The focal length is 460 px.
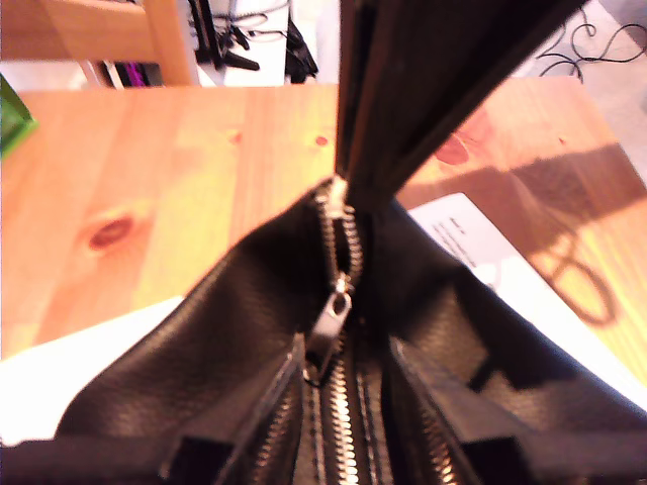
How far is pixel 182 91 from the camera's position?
37.8 cm

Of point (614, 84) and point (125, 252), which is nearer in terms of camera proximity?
point (125, 252)

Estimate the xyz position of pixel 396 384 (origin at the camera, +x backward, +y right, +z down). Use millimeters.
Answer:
(-115, 17, 34)

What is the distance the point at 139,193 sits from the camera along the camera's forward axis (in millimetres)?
309

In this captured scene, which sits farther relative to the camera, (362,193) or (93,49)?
(93,49)

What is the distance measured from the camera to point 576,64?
1713 mm

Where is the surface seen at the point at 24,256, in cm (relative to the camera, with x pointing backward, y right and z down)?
(-27.9, -18.5, 0.5)

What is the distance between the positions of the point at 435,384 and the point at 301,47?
1.341 m

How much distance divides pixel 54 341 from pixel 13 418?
41mm

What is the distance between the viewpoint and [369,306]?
0.435 feet

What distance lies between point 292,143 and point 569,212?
193 mm

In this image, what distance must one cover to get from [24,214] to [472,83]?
301mm

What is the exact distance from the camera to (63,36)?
431mm

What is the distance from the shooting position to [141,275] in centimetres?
26.9

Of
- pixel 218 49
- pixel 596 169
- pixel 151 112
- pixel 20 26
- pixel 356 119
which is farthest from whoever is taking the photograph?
pixel 218 49

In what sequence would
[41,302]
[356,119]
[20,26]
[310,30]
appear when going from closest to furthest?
1. [356,119]
2. [41,302]
3. [20,26]
4. [310,30]

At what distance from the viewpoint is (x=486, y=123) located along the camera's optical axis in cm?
34.8

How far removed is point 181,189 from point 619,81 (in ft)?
6.134

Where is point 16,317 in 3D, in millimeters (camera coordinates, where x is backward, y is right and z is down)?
(-253, -173, 38)

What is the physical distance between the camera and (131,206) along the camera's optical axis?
30.2 cm

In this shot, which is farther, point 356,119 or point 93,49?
point 93,49

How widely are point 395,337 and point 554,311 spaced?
16.0 cm

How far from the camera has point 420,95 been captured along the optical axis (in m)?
0.105
